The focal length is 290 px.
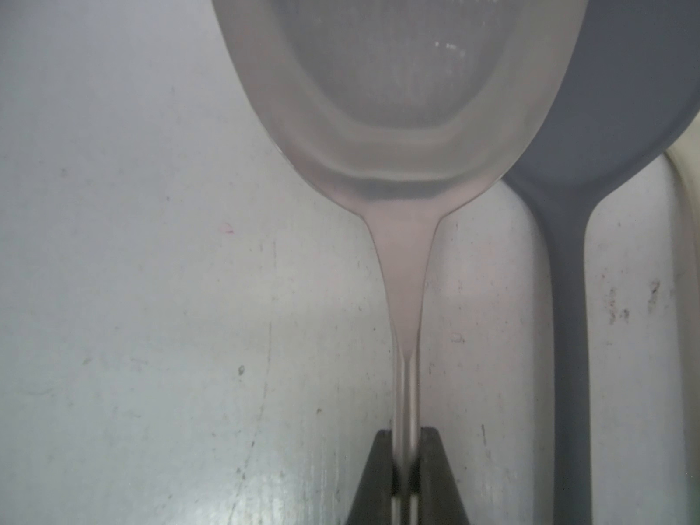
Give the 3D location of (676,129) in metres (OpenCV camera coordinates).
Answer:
(0.112, -0.043, 0.090)

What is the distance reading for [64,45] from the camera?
5.07 inches

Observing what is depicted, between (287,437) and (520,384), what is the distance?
81mm

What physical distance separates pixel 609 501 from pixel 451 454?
0.053m

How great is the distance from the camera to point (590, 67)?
8.9 cm

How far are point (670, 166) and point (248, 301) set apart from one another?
0.167 meters

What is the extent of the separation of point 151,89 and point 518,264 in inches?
6.00

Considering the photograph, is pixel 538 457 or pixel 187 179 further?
pixel 187 179

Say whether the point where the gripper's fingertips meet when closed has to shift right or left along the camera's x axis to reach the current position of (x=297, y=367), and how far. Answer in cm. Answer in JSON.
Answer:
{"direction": "left", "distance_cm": 3.3}

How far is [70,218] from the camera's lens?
0.117 meters

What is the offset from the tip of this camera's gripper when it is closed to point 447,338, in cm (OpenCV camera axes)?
(1.9, -2.8, 0.8)

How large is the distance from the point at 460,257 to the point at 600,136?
6.0 centimetres

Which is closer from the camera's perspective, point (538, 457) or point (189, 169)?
point (538, 457)

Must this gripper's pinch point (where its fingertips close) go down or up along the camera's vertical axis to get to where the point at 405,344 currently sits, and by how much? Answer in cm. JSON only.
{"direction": "up", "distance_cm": 3.1}

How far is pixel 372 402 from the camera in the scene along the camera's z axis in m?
0.096

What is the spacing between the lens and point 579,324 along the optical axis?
0.090 metres

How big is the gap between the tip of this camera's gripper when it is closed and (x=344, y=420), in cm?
1.8

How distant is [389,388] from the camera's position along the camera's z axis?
96 mm

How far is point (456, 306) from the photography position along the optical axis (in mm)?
102

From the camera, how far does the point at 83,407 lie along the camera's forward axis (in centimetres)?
10.5

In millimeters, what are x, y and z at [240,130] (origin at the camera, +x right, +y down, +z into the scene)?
(-41, -47, 119)

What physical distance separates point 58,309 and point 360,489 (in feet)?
0.380

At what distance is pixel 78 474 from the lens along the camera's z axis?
102mm

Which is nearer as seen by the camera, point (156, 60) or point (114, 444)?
point (114, 444)

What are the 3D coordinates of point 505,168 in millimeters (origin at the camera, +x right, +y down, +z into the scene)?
(48, -27, 85)
